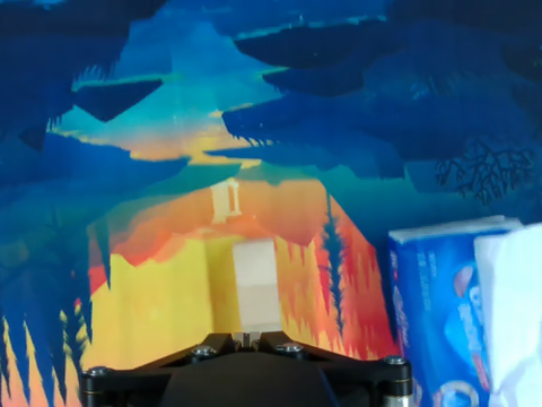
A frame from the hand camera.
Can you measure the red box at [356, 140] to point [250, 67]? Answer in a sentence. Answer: I don't see any red box in this image.
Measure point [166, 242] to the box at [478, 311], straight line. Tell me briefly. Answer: Somewhere around 22.7cm.
